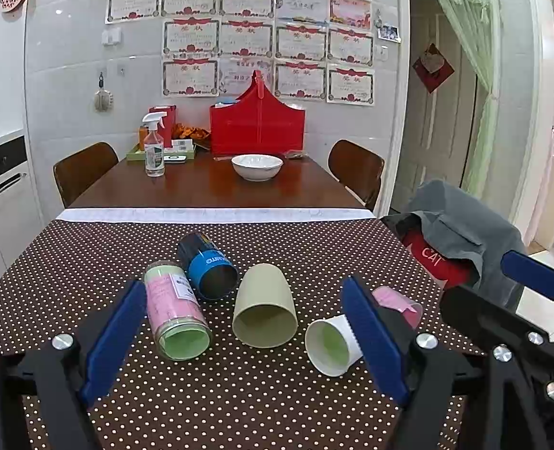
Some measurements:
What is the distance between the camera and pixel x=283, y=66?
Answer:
About 50.0 in
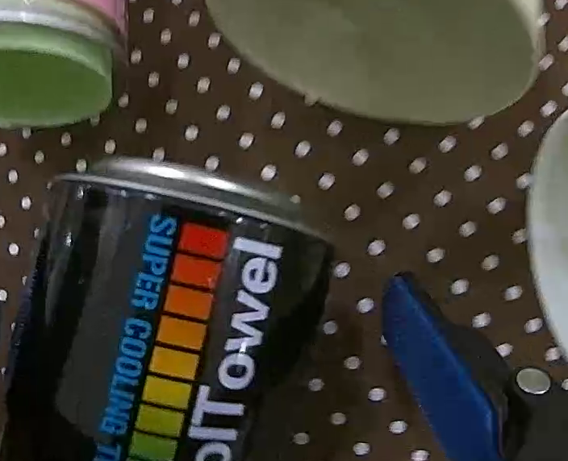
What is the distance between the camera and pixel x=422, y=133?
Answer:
About 5.4 in
